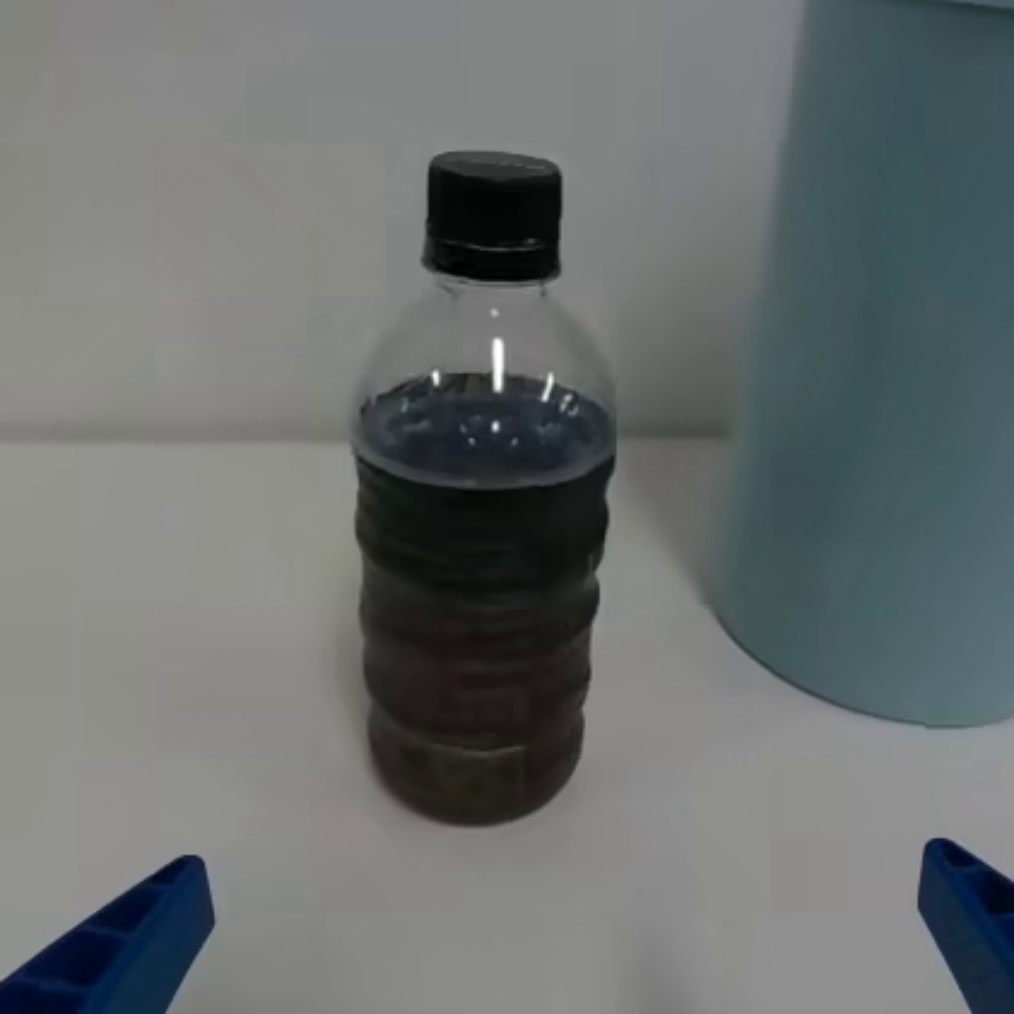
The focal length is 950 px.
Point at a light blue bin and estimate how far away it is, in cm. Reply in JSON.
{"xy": [952, 343], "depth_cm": 26.1}
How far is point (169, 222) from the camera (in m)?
0.42
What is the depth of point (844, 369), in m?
0.29
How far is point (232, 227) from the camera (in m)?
0.43
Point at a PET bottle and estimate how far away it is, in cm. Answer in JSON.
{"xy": [482, 490], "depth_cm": 22.0}
